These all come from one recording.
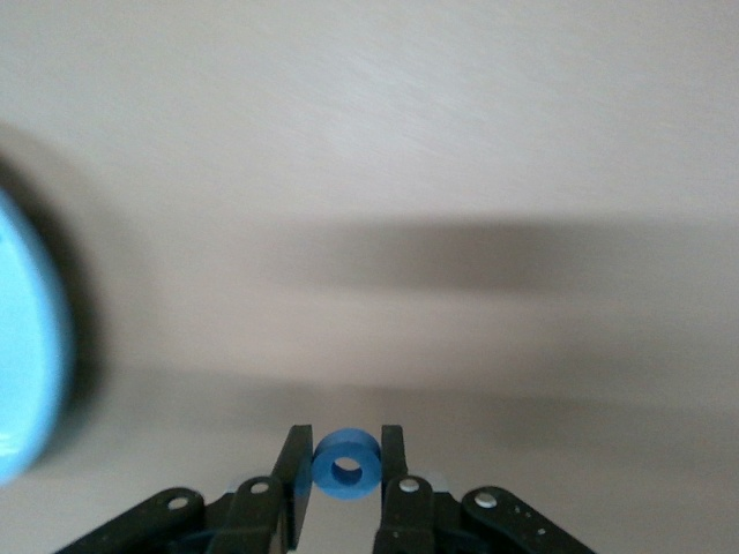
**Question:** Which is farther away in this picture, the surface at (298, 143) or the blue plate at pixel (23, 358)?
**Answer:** blue plate at pixel (23, 358)

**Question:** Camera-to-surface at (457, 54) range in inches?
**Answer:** 6.7

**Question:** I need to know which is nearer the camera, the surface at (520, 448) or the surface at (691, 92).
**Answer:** surface at (691, 92)

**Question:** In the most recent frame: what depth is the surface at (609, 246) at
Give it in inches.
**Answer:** 7.0

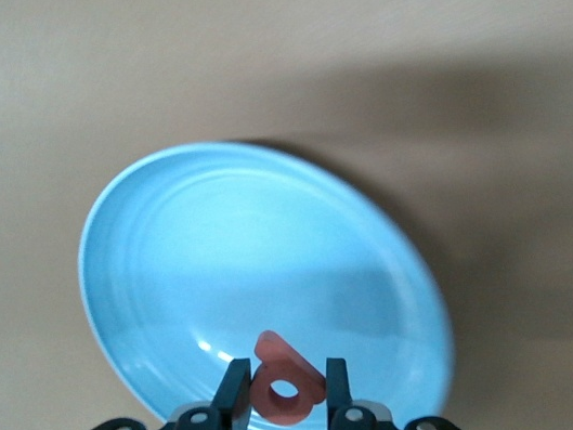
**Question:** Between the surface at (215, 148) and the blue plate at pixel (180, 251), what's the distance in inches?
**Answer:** 3.0

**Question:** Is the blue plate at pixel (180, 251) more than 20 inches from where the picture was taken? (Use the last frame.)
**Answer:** no

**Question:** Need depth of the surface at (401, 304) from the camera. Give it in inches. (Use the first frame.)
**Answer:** 7.7

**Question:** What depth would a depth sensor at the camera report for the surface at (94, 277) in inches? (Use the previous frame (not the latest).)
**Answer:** 8.5

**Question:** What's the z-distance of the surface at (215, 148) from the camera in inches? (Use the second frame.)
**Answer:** 6.8

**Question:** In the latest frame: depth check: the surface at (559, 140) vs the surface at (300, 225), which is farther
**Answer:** surface at (300, 225)

